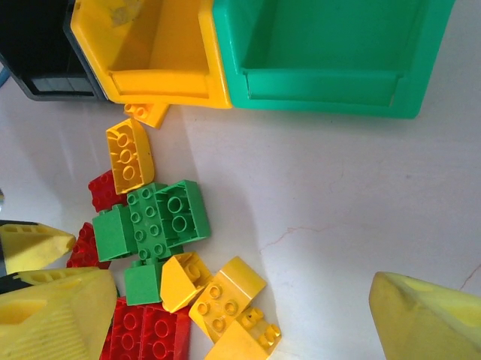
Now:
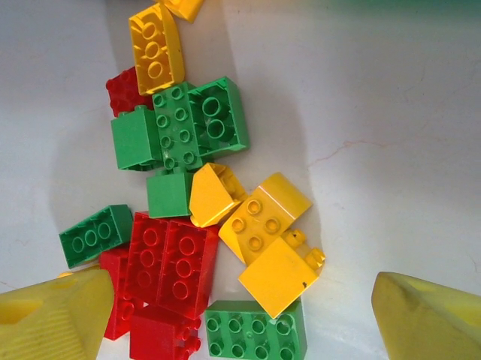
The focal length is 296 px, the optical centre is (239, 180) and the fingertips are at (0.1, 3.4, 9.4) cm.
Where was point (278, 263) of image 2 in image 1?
[235, 344]
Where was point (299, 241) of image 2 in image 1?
[253, 322]
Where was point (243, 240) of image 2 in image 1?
[208, 321]
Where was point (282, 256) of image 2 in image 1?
[239, 337]
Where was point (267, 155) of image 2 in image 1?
[227, 241]
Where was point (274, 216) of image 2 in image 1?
[232, 299]
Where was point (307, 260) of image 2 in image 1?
[260, 340]
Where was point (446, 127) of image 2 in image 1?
[364, 214]
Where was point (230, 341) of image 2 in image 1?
out of view
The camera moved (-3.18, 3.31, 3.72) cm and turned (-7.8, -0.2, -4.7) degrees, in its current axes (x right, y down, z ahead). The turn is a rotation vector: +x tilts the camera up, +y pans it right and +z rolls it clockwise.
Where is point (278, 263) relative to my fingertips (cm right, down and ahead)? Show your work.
Match in image 1: (235, 344)
Lens distortion: small
With the camera's turn undone = (235, 344) rotated by (7.8, 0.2, 4.7) degrees = (225, 294)
Disparity in x = 225 - 278 = -53 px
Pixels from centre = 225 - 239 = -14 px
Depth = (focal length * move right - pixels from centre * move ahead) / disparity = (296 * (-3.18) - (-14) * 3.72) / (-53) = (-941.28 - (-52.08)) / (-53) = -889.2 / (-53) = 16.8 cm
Right of the camera = (x - centre x) * depth / focal length = (278 - 239) * 16.8 / 296 = 2.2 cm
Down from the camera = (y - centre y) * depth / focal length = (263 - 180) * 16.8 / 296 = 4.7 cm
From the fingertips = (right, down, depth) - fingertips = (2.2, 4.7, 16.8) - (0.1, 3.4, 9.4) = (2.1, 1.3, 7.4) cm
Is that point where the fingertips would close? no
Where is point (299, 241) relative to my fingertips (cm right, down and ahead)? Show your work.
Match in image 1: (253, 322)
Lens distortion: small
With the camera's turn undone = (253, 322) rotated by (7.8, 0.2, 4.7) degrees = (244, 276)
Disparity in x = 244 - 299 = -55 px
Pixels from centre = 244 - 239 = 5 px
Depth = (focal length * move right - pixels from centre * move ahead) / disparity = (296 * (-3.18) - 5 * 3.72) / (-55) = (-941.28 - 18.6) / (-55) = -959.88 / (-55) = 17.5 cm
Right of the camera = (x - centre x) * depth / focal length = (299 - 239) * 17.5 / 296 = 3.5 cm
Down from the camera = (y - centre y) * depth / focal length = (241 - 180) * 17.5 / 296 = 3.6 cm
From the fingertips = (right, down, depth) - fingertips = (3.5, 3.6, 17.5) - (0.1, 3.4, 9.4) = (3.4, 0.2, 8.1) cm
Is that point where the fingertips would close? no
